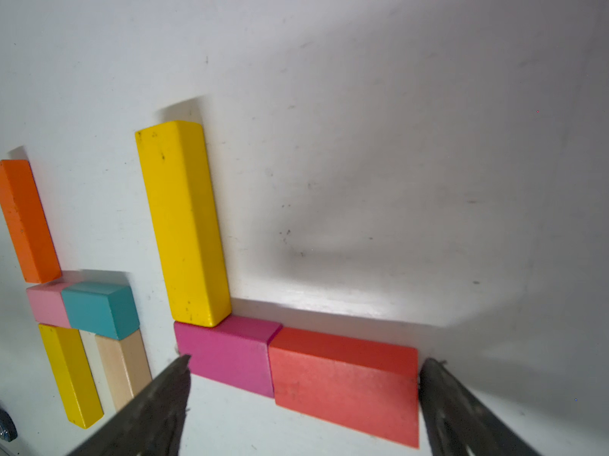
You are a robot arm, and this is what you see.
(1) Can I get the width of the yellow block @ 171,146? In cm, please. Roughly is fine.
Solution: 3 centimetres
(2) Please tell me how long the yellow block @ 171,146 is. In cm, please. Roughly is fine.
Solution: 9 centimetres
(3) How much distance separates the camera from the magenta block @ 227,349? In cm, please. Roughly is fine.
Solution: 12 centimetres
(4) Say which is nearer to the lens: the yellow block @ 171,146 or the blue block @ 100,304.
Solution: the yellow block
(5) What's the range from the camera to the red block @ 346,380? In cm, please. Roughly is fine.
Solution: 10 centimetres
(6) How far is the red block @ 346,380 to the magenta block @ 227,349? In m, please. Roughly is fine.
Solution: 0.06 metres
